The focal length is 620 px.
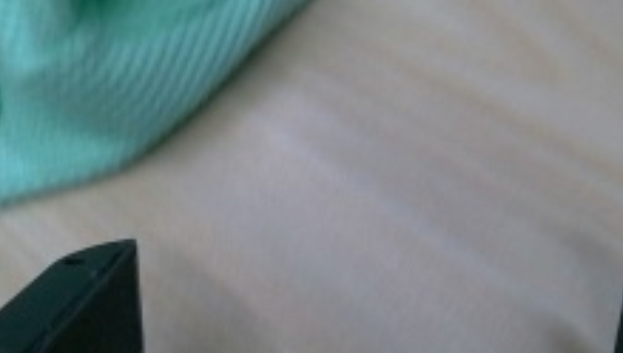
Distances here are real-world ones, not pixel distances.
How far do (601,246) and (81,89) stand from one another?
4.08 inches

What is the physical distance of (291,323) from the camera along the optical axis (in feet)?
0.36

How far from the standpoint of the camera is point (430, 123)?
0.13 m

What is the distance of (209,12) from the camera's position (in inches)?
5.19

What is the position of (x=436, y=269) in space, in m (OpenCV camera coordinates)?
(0.023, 0.017, 0.115)

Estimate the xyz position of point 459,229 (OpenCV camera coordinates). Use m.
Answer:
(0.029, 0.010, 0.119)

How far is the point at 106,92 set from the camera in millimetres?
121

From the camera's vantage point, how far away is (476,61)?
0.455 ft

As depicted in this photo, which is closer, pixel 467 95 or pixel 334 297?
pixel 334 297

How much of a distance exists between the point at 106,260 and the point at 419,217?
0.201 ft

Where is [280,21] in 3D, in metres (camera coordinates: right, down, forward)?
(-0.007, -0.035, 0.144)

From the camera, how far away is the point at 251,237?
11.9 centimetres

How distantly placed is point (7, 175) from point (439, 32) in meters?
0.10

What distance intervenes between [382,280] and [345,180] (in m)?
0.02

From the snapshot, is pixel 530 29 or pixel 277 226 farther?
pixel 530 29

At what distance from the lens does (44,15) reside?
0.12 metres

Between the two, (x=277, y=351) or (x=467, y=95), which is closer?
(x=277, y=351)

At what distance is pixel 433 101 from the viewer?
0.13 metres

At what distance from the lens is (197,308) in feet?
0.37

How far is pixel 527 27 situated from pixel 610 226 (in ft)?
0.17
